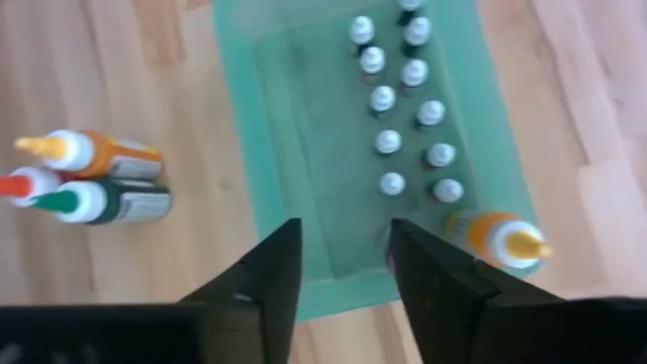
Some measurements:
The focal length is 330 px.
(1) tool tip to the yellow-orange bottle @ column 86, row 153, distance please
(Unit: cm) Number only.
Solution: 21.3
